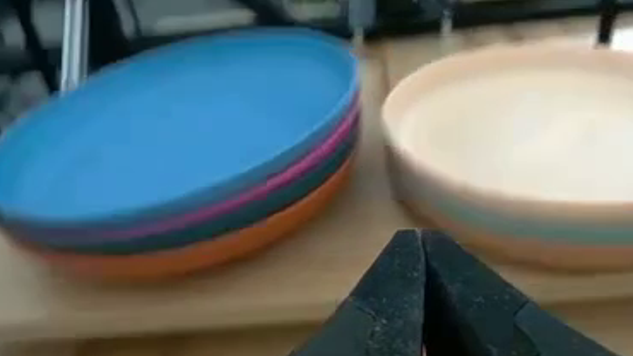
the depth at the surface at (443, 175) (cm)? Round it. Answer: 24 cm
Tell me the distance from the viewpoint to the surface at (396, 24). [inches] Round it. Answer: 26 in
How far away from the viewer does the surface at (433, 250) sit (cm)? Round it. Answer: 9 cm
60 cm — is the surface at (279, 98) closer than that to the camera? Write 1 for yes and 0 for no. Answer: 1
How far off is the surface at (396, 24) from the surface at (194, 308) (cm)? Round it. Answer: 51 cm
